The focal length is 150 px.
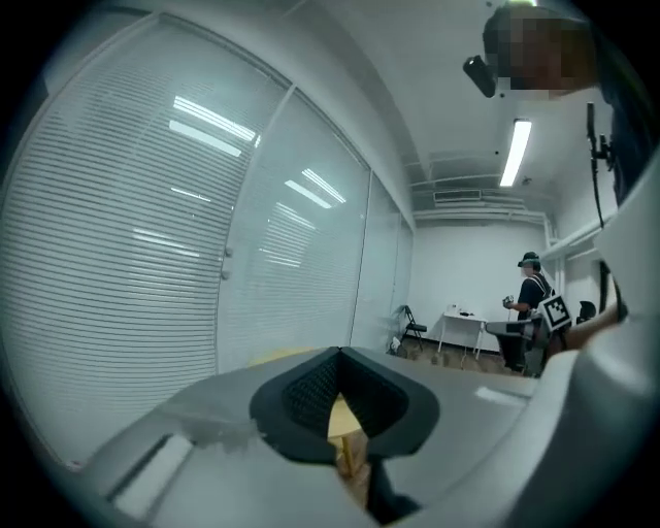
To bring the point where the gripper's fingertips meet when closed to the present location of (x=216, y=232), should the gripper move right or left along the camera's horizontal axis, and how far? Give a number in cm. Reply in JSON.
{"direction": "left", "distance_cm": 52.1}

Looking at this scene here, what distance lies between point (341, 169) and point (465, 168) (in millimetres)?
2705

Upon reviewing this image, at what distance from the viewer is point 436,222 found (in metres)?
3.15

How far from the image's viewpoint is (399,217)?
244.9 cm

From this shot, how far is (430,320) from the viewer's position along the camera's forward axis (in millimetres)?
2988

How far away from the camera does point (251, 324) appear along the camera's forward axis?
71.7cm

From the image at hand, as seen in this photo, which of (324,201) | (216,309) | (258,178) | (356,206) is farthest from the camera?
(356,206)

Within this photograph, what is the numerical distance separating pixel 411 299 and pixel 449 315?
2.784 ft

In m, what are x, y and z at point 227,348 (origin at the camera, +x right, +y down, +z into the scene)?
(-0.521, 0.388, 0.615)

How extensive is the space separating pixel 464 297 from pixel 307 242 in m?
3.43

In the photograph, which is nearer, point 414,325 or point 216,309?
point 216,309

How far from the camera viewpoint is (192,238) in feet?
1.62

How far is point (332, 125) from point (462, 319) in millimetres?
3818

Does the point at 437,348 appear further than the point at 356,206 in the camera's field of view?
Yes

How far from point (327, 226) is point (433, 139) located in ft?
7.87

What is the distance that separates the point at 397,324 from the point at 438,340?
115.7 cm

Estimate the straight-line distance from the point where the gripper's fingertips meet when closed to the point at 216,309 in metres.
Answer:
0.72

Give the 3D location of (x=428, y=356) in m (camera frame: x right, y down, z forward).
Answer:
(1.657, 1.585, 2.332)

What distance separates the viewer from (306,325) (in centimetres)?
101.8

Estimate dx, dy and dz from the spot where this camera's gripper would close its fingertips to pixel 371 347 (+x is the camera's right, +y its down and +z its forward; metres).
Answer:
(0.469, 0.997, 1.800)

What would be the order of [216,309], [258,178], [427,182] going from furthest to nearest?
[427,182], [258,178], [216,309]

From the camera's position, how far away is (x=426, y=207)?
3.03 meters

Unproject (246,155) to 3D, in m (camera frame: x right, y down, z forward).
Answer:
(-0.442, -0.563, 0.619)

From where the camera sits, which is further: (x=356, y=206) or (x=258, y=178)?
(x=356, y=206)

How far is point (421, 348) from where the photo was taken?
264.5cm

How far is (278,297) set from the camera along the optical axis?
846 millimetres

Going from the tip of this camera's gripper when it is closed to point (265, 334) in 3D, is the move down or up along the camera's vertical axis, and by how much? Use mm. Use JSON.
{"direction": "down", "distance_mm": 316}
